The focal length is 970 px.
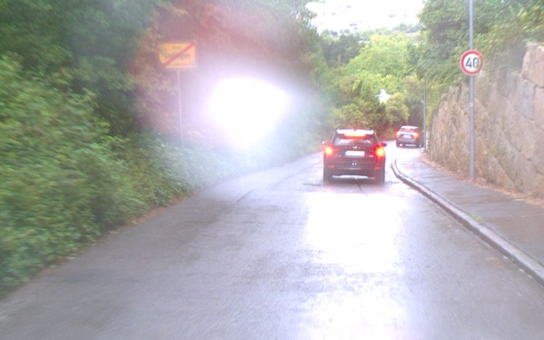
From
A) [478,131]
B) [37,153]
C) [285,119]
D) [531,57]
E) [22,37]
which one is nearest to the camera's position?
[37,153]

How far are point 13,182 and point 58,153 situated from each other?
5.33 feet

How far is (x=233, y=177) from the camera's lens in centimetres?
2703

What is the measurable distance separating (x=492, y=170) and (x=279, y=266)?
13087mm

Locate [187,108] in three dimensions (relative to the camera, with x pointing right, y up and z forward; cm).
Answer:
(-250, 175, 2933)

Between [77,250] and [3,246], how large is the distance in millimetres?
2249

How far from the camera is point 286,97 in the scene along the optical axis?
1853 inches

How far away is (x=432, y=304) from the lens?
27.0 ft

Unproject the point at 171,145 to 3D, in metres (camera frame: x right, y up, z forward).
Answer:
(-2.16, 0.50, 21.27)

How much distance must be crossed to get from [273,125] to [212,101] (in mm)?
16196

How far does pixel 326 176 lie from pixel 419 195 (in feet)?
20.1

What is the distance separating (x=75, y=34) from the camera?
1831cm

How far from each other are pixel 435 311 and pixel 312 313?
1.00 meters

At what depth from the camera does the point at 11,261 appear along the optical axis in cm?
915

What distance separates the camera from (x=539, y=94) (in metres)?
18.1

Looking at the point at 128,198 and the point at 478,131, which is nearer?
the point at 128,198

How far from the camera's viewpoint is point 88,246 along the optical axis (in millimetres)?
11881

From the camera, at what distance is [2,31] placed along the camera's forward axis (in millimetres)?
17117

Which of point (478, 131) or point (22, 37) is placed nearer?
point (22, 37)

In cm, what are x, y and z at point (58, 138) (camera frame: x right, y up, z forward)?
(-242, 35, 1140)

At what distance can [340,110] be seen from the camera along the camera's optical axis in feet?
252

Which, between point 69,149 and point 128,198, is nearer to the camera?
point 69,149

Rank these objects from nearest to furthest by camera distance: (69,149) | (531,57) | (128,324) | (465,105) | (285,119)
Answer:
(128,324) < (69,149) < (531,57) < (465,105) < (285,119)
